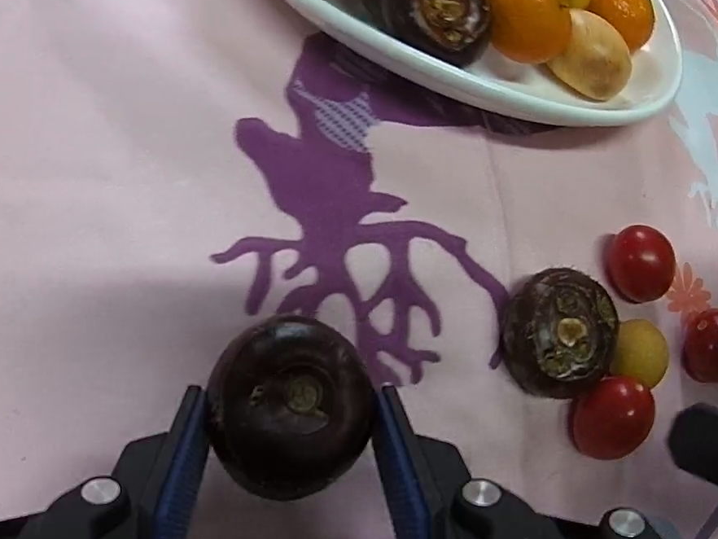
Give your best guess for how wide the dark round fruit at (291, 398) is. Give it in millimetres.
40mm
